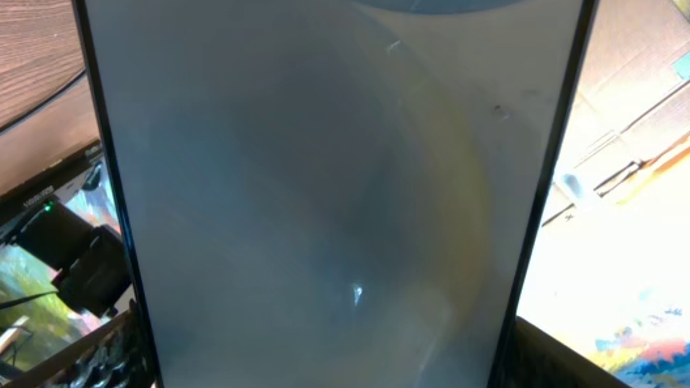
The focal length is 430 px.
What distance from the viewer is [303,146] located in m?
0.069

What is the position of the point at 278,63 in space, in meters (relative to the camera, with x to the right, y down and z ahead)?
(-0.010, -0.020, 0.064)

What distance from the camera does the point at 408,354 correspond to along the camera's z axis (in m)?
0.088

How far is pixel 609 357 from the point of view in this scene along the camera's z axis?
1213 millimetres

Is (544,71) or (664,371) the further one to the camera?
(664,371)

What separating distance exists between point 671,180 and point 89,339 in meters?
1.151

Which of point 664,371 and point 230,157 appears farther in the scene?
point 664,371

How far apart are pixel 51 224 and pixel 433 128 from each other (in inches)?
19.81

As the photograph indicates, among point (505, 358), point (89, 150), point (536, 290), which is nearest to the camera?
point (505, 358)

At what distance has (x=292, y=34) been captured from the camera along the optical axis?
0.062 m

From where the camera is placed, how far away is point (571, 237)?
3.436 ft

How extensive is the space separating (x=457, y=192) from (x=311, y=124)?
0.090 feet

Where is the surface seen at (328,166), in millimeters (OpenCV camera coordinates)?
(-3, -5, 71)

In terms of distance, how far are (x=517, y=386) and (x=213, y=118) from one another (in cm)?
7.8

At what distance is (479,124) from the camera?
6.9 centimetres

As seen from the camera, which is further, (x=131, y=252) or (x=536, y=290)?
(x=536, y=290)

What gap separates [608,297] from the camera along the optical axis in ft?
3.667

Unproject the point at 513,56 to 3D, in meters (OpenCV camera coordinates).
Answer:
(0.025, -0.021, 0.064)

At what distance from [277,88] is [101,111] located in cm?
2.9

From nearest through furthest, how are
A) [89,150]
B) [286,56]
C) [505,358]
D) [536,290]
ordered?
1. [286,56]
2. [505,358]
3. [89,150]
4. [536,290]

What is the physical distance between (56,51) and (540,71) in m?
0.372

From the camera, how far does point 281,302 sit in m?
0.082

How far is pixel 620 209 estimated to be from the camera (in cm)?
99.0
